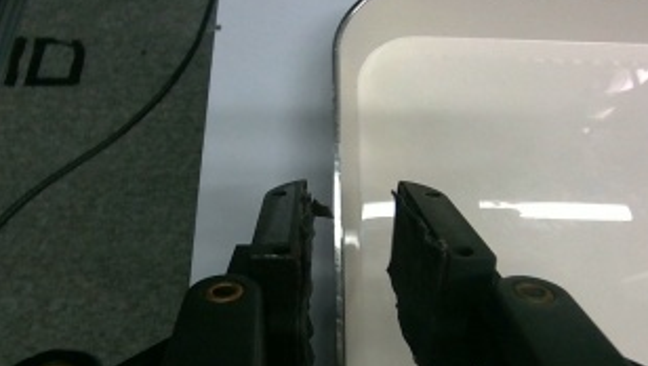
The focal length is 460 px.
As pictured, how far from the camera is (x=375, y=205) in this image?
13.5cm

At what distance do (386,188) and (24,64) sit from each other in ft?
3.260

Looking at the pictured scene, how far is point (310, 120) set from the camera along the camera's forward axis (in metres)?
0.148

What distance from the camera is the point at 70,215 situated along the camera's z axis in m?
0.774

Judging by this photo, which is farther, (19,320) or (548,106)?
(19,320)

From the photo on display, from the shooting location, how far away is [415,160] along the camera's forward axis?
0.142 meters

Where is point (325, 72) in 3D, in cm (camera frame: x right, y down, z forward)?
(0.0, -3.7, 15.6)

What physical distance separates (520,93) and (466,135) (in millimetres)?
27

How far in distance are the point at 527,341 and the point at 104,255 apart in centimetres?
80.2

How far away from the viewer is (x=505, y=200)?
0.454ft

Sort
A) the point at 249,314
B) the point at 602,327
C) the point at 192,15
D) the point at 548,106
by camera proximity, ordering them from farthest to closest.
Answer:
the point at 192,15 → the point at 548,106 → the point at 602,327 → the point at 249,314

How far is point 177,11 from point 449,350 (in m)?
1.017

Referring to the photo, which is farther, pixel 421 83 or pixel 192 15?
pixel 192 15

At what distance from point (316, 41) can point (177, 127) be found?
74.7cm

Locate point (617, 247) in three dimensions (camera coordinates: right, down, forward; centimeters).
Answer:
(8.5, 1.9, 13.4)

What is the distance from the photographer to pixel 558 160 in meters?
0.146

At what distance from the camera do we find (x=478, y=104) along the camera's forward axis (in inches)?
6.02

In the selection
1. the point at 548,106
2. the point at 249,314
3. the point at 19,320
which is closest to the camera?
the point at 249,314

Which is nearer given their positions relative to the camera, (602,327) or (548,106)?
(602,327)

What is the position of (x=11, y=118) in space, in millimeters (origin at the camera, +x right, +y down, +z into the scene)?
(-586, -120, 840)

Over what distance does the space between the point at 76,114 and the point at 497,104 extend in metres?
0.878

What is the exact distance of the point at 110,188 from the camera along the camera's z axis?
31.42 inches

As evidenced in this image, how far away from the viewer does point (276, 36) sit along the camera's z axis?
0.161 meters
